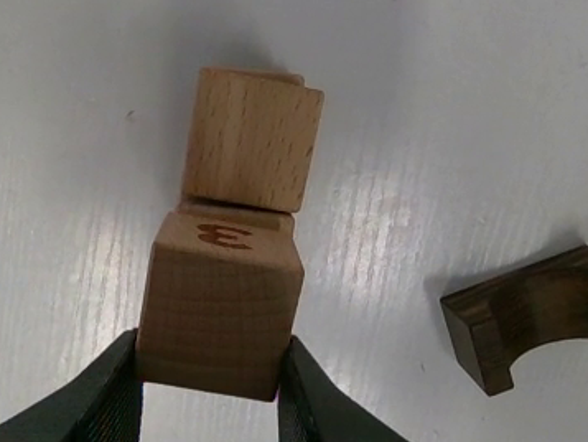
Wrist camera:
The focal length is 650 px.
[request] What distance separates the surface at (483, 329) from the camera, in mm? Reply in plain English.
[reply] The surface at (483, 329) sits 225 mm from the camera.
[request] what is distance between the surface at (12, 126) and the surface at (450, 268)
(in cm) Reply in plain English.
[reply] The actual distance between the surface at (12, 126) and the surface at (450, 268) is close to 16.6 cm.
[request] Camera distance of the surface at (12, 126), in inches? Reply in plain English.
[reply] The depth of the surface at (12, 126) is 8.5 in.
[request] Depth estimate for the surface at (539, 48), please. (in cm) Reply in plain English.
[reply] The distance from the camera to the surface at (539, 48) is 23.4 cm.
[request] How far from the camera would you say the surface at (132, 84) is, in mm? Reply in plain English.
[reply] Looking through the camera, the surface at (132, 84) is about 218 mm away.
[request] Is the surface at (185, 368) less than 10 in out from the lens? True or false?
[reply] true
